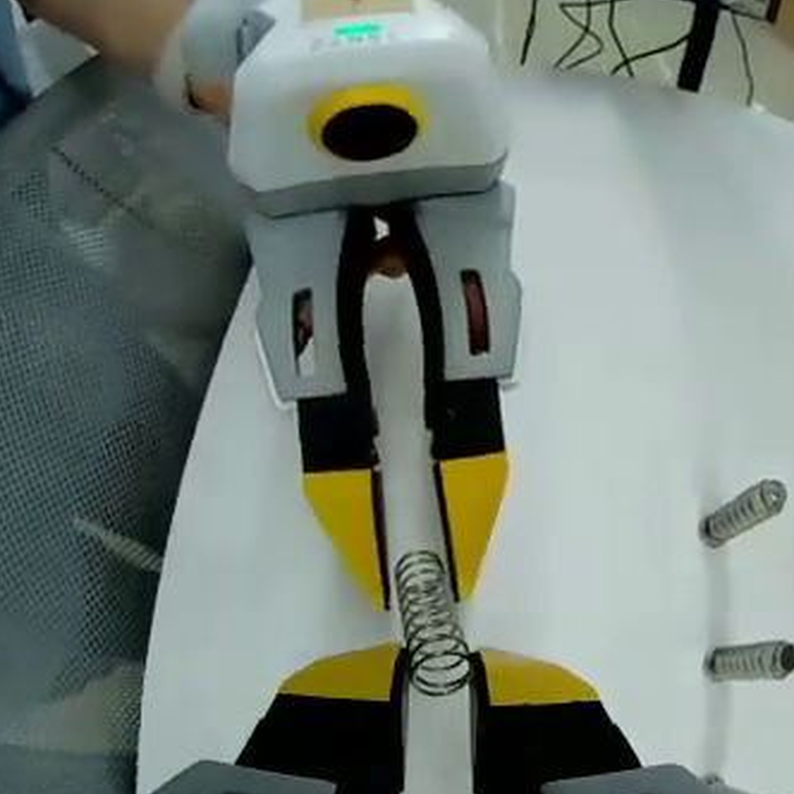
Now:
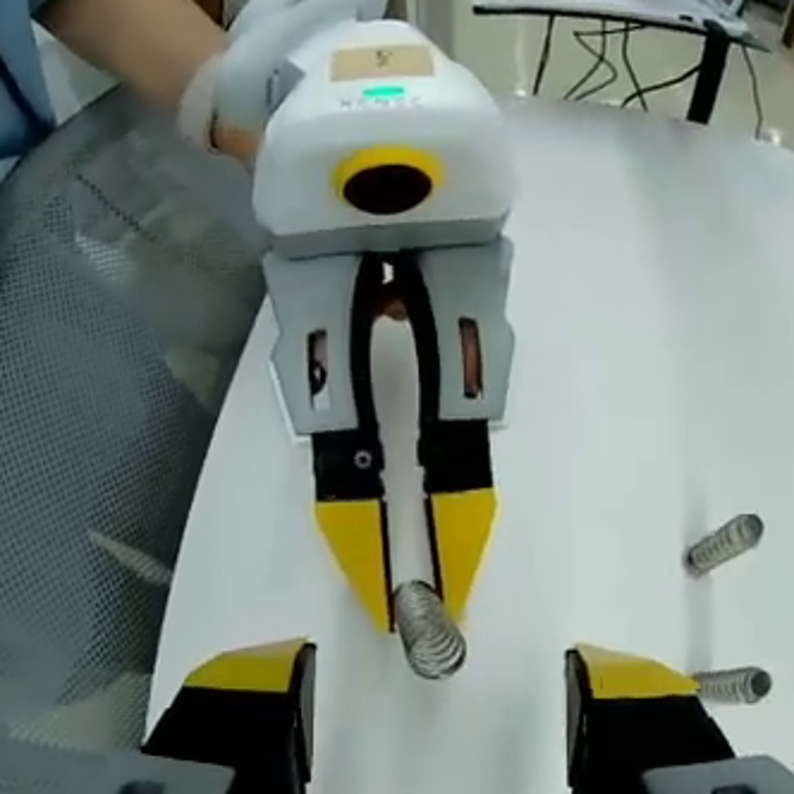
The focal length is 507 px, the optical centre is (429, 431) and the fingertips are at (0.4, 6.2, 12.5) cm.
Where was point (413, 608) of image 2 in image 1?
[414, 581]
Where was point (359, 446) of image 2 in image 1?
[350, 411]
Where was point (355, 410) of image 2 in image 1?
[343, 373]
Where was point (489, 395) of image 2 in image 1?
[497, 352]
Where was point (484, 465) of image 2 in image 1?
[494, 426]
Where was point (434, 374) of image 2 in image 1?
[437, 332]
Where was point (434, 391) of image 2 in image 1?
[438, 349]
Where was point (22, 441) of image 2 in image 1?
[0, 424]
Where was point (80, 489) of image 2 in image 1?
[62, 473]
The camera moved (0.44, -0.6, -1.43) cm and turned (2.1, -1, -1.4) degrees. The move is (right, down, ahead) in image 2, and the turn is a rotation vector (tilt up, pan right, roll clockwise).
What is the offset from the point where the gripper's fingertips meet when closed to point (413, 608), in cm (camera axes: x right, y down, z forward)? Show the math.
Same point in image 1: (414, 581)
Lens distortion: small
Corrected for the turn = (414, 581) rotated by (-2.1, 1, 1.4) degrees = (419, 601)
Parallax in y = 601 − 608 = -7 px, too small to triangulate
Estimated depth ≈ 14.2 cm
Right of the camera ≈ -0.5 cm
Down from the camera ≈ 5.2 cm
Offset = (right, down, depth) − fingertips = (-0.5, 5.2, 14.2) − (0.4, 6.2, 12.5) = (-0.9, -1.0, 1.7) cm
Is that point where the fingertips would close? no
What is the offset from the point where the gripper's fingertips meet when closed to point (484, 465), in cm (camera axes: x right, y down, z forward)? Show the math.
Same point in image 1: (494, 426)
Lens distortion: small
Corrected for the turn = (494, 426) rotated by (-2.1, 1, 1.4) degrees = (503, 446)
Parallax in x = 503 − 484 = 19 px
Pixels from centre = 503 − 429 = 74 px
Depth = (focal length × move right − pixels from centre × move ahead) ÷ parallax = (507 × 0.44 − 74 × (-1.43)) ÷ 19 = (223.08 − (-105.82)) ÷ 19 = 328.9 ÷ 19 = 17.3 cm
Right of the camera = (x − centre x) × depth ÷ focal length = (484 − 429) × 17.3 ÷ 507 = 1.9 cm
Down from the camera = (y − centre y) × depth ÷ focal length = (465 − 431) × 17.3 ÷ 507 = 1.2 cm
Offset = (right, down, depth) − fingertips = (1.9, 1.2, 17.3) − (0.4, 6.2, 12.5) = (1.5, -5.0, 4.8) cm
Is that point where the fingertips would close? no
